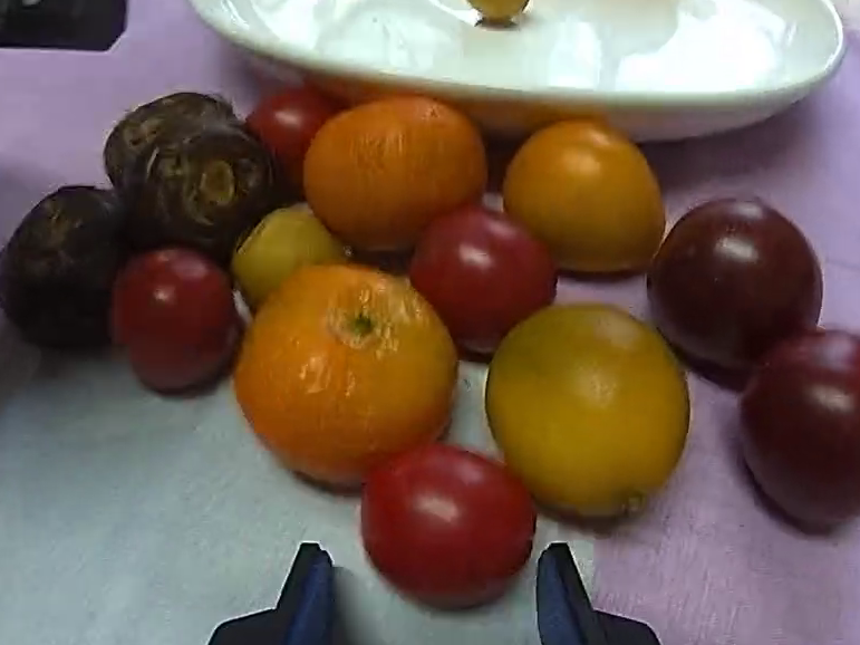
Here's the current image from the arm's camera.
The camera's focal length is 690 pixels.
Physically, between the small orange fruit located at x=349, y=362 and the red tomato located at x=447, y=523, the wider object is the small orange fruit.
For the small orange fruit located at x=349, y=362 versus the red tomato located at x=447, y=523 in the camera frame, the vertical direction is up.
